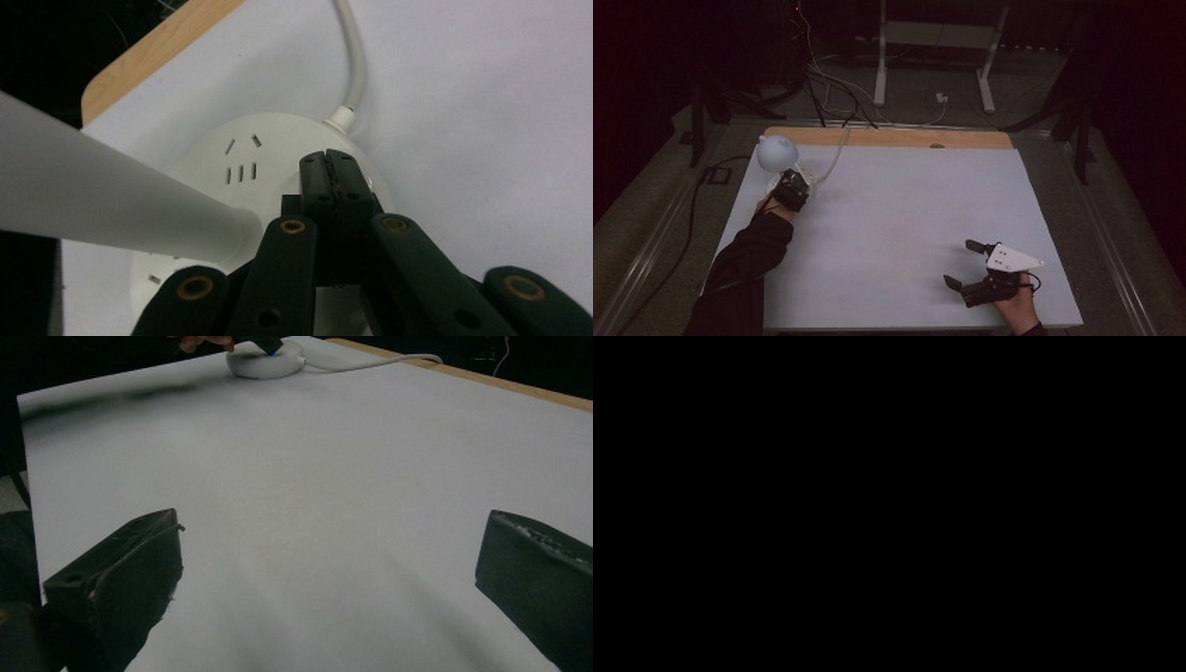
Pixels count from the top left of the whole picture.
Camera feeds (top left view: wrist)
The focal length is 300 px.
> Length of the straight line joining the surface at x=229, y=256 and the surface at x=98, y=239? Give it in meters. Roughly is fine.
0.05 meters
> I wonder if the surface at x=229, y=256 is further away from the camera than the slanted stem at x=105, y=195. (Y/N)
Y
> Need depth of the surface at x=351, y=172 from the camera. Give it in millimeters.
The surface at x=351, y=172 sits about 87 millimeters away.
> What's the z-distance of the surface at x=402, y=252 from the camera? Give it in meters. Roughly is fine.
Maybe 0.06 meters.
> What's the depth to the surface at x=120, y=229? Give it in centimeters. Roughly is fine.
That's 7 centimeters.
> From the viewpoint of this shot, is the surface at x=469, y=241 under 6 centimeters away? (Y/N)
N
